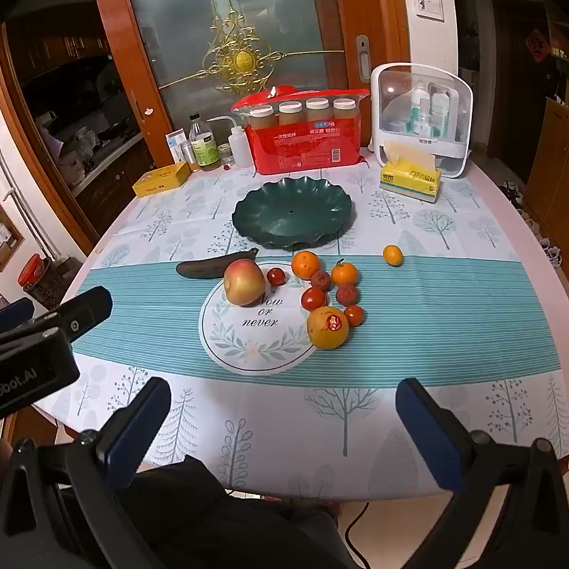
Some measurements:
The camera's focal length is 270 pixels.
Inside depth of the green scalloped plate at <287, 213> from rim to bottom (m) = 0.017
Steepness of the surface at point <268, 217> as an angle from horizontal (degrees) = 1
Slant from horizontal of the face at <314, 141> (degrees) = 83
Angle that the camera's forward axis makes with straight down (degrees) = 41
